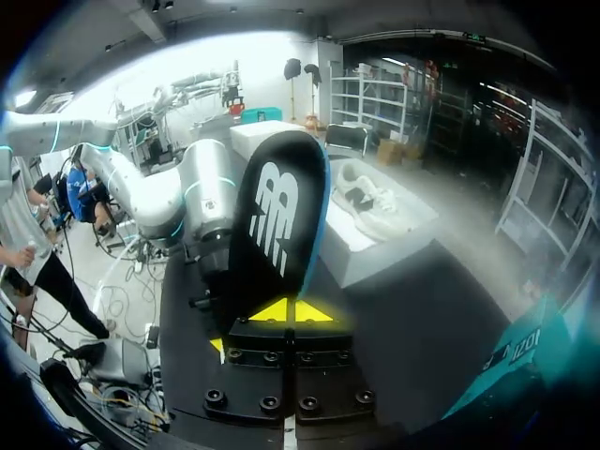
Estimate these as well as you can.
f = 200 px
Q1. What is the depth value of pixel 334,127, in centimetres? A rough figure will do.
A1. 141

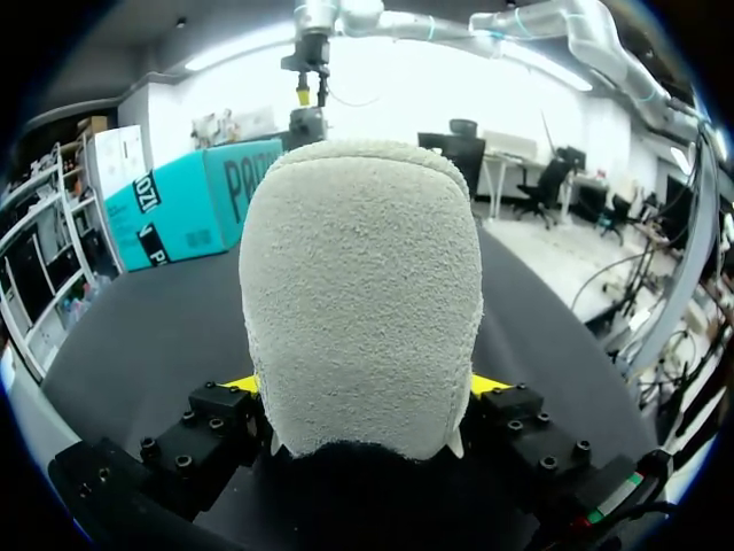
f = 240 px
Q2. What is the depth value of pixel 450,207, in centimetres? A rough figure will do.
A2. 5

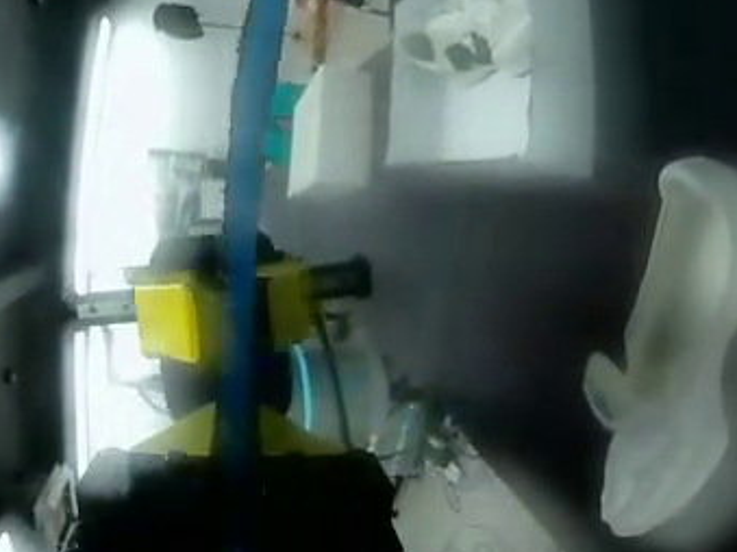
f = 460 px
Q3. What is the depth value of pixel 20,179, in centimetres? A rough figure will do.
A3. 361

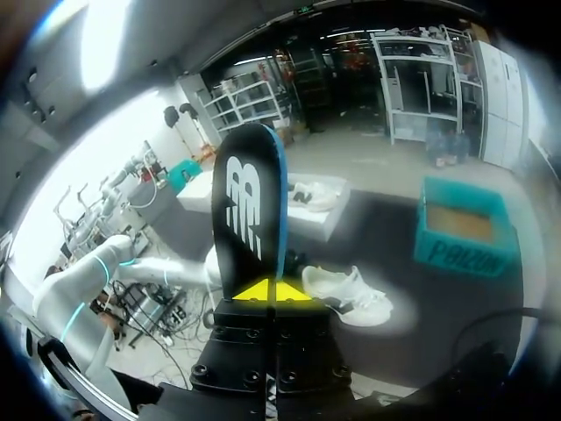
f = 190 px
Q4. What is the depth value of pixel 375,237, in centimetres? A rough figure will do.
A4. 61

